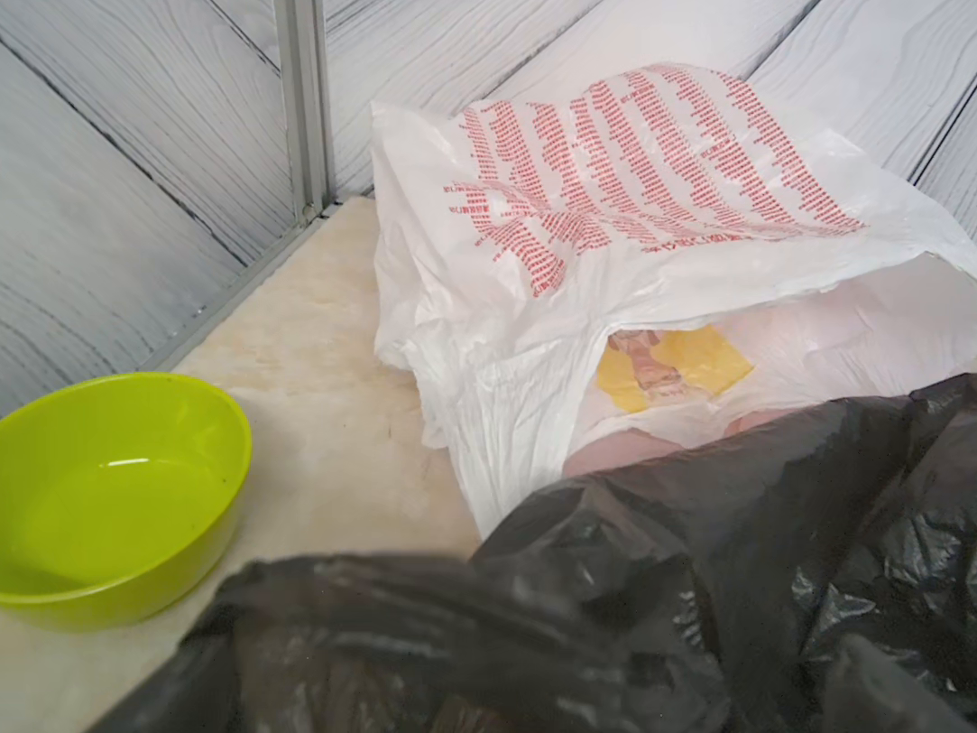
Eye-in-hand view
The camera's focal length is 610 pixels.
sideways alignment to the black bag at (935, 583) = right 0.149 m
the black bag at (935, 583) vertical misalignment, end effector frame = down 0.087 m
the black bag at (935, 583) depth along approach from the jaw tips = 0.083 m
